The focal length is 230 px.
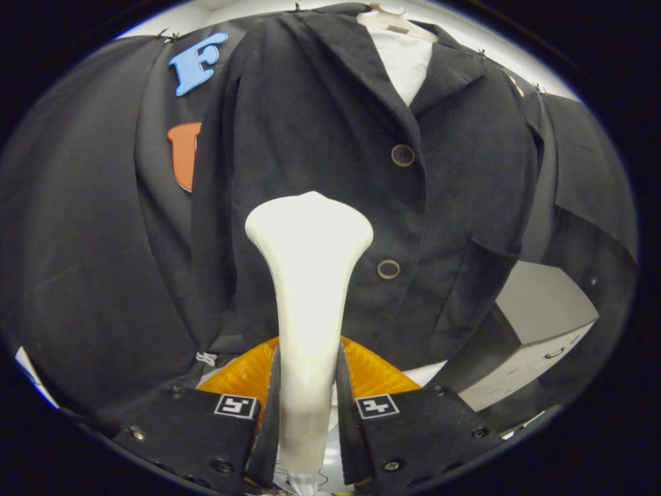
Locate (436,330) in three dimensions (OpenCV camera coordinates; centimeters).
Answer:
(14.8, 12.6, 26.5)

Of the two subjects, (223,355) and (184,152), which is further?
(223,355)

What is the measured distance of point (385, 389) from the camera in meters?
0.079

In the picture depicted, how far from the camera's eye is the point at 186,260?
28.90 inches

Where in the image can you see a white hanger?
(392,19)

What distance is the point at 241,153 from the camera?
198mm

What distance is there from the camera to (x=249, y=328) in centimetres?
28.1

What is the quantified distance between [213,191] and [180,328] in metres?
1.014

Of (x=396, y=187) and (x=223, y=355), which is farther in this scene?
(x=223, y=355)

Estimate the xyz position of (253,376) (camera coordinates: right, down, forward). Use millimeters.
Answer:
(-36, 70, 87)

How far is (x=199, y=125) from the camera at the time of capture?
516 millimetres

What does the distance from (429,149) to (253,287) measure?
0.857 feet

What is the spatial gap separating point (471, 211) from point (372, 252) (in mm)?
126

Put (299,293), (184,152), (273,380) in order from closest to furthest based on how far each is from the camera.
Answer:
(273,380)
(299,293)
(184,152)

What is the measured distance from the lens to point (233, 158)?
20.6cm

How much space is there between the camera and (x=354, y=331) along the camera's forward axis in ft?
0.849

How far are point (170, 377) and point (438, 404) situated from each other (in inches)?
53.87

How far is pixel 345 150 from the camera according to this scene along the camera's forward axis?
0.636 ft
